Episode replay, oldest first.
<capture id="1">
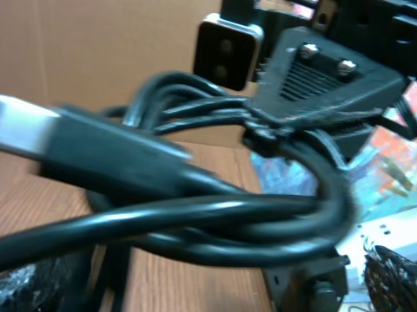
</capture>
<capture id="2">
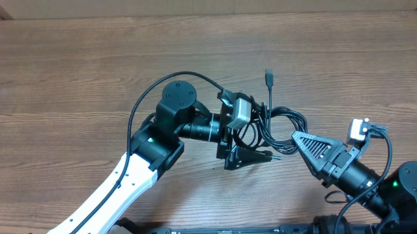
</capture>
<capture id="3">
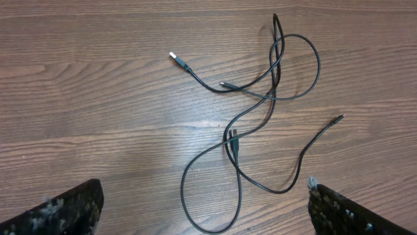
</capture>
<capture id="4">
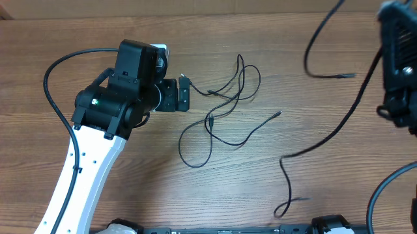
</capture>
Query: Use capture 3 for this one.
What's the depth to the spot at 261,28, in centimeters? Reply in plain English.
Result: The spot at 261,28 is at a depth of 42.7cm.
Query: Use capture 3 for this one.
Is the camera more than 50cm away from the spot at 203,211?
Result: No
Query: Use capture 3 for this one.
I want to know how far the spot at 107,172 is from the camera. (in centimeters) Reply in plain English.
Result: The spot at 107,172 appears at a camera distance of 34.3cm.
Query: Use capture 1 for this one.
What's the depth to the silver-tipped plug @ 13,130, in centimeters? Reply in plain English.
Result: The z-distance from the camera to the silver-tipped plug @ 13,130 is 6.7cm.
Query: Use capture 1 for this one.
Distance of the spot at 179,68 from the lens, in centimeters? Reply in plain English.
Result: The distance from the camera to the spot at 179,68 is 76.2cm.
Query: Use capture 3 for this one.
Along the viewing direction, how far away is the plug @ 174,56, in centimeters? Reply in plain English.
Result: In camera coordinates, the plug @ 174,56 has a depth of 37.8cm.
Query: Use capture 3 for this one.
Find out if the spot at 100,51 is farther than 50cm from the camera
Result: No
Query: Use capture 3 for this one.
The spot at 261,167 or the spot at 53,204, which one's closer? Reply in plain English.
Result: Of the two, the spot at 53,204 and the spot at 261,167, the one nearest the camera is the spot at 53,204.
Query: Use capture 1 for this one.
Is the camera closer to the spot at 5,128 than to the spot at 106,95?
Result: Yes
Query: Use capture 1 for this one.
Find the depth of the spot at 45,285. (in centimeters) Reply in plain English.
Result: As far as I can tell, the spot at 45,285 is 7.7cm from the camera.
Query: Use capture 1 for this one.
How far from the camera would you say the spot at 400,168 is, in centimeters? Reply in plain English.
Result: Looking through the camera, the spot at 400,168 is about 101.8cm away.
